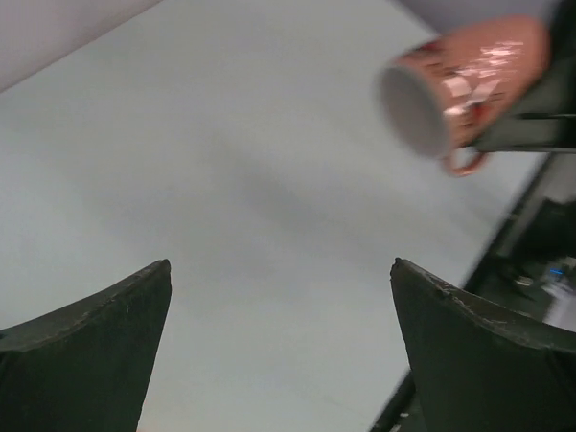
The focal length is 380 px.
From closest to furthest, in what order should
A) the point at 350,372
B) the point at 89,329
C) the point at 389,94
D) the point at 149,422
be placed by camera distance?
the point at 89,329, the point at 389,94, the point at 149,422, the point at 350,372

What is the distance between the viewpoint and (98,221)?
505mm

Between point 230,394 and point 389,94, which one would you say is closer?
point 389,94

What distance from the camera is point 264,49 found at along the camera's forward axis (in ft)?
2.209

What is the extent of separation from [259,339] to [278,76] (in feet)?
1.447

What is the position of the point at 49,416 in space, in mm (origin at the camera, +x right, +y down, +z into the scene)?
(-47, 39, 71)

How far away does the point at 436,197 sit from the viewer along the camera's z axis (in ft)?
2.107

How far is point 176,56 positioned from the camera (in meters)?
0.627

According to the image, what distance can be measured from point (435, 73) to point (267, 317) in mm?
385

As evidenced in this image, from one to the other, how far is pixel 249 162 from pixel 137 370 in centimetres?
49.1

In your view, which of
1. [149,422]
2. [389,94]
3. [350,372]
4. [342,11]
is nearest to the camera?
[389,94]

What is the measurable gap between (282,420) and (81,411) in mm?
446

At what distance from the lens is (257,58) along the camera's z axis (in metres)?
0.662

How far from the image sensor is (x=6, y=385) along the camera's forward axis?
0.060 meters

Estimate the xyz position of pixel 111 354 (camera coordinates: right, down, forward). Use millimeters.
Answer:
(-46, 37, 97)

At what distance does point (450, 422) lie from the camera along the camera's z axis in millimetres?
96

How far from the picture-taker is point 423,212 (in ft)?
2.052

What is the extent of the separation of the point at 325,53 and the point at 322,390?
1.889ft

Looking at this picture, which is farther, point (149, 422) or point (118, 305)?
point (149, 422)

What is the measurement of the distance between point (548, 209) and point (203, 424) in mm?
648

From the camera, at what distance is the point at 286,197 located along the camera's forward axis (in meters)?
0.578

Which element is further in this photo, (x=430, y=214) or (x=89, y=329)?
(x=430, y=214)

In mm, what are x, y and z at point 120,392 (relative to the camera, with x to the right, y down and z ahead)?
(-47, 49, 102)
